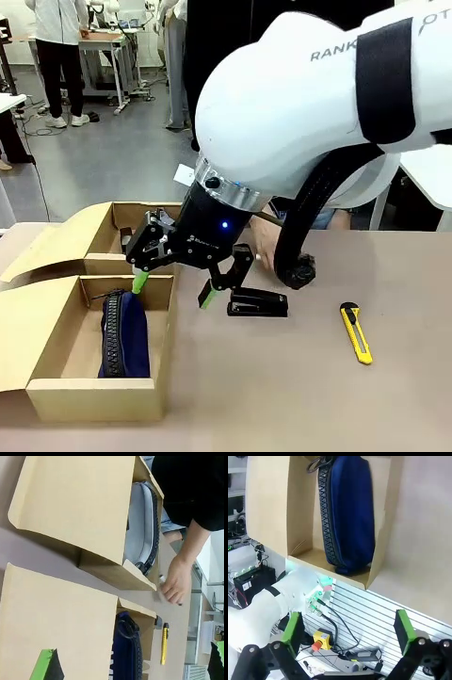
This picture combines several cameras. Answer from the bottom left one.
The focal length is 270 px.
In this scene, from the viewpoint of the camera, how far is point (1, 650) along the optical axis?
256 millimetres

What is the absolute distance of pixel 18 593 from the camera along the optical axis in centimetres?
28.0

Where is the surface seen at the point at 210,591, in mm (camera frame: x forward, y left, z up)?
(2336, -903, -210)

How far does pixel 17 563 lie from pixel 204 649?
2.034 m

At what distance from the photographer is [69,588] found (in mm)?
342

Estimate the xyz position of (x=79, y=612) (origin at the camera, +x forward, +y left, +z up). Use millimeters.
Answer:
(353, 43, -59)

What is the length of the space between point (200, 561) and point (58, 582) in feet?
4.660

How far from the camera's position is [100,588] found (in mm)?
530

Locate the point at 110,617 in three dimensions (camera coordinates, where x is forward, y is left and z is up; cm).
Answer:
(40.3, 0.2, -7.5)

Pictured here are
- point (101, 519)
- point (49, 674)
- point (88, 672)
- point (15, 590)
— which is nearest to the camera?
point (49, 674)

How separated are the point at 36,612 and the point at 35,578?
3.8 centimetres

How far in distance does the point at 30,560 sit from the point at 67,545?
87 millimetres

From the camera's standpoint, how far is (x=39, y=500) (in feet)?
1.175

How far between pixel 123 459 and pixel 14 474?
199mm

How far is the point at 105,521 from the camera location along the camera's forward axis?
0.407 meters

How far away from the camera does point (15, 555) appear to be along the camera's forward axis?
1.136ft

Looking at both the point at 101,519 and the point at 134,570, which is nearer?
the point at 101,519

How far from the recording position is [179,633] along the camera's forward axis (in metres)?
1.045

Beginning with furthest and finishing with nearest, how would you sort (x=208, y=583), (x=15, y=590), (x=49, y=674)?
(x=208, y=583)
(x=15, y=590)
(x=49, y=674)

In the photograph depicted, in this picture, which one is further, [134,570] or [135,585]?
[135,585]

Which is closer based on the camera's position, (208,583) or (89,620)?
(89,620)

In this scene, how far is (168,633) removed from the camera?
3.009ft

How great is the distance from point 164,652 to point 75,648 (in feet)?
1.966
